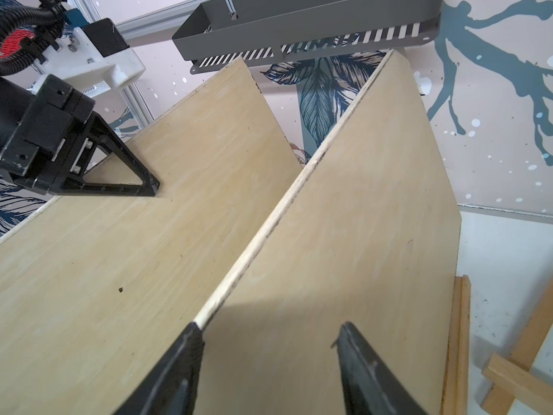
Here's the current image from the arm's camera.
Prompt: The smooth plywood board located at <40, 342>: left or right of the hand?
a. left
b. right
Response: a. left

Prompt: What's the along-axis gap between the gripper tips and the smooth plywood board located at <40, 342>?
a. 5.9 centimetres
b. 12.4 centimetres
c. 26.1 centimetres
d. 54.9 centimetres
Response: a. 5.9 centimetres

